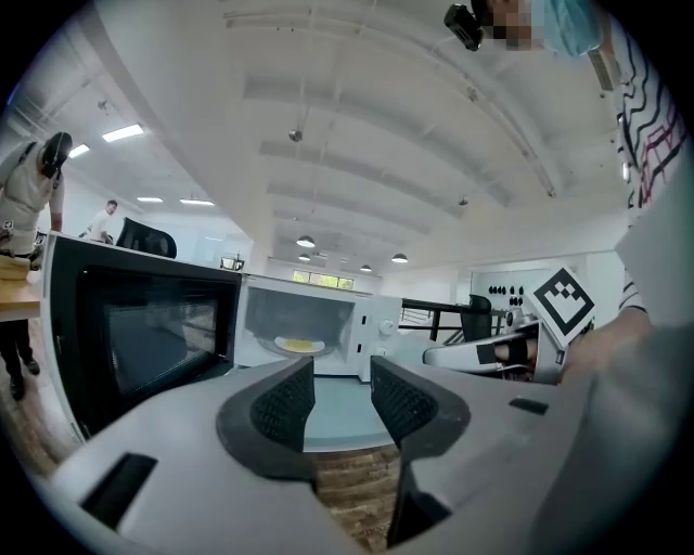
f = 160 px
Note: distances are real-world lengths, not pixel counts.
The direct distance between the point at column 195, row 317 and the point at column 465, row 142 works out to 4.0 meters.
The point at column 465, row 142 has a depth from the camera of 2.1 meters.
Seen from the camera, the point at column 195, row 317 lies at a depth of 0.2 meters.
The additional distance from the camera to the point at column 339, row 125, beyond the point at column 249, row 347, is 1.8 meters.
